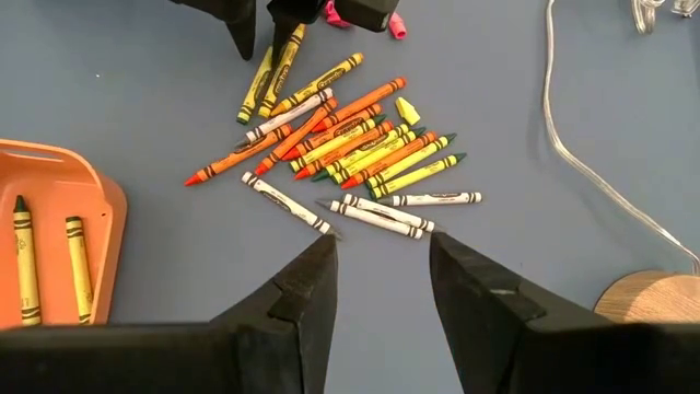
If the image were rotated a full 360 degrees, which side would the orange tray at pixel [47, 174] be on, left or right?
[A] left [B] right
[A] left
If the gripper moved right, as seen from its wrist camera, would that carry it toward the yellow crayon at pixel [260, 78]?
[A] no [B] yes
[A] no
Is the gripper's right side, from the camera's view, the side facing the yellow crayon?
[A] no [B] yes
[A] no
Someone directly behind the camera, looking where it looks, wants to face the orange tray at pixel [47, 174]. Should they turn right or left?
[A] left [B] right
[A] left
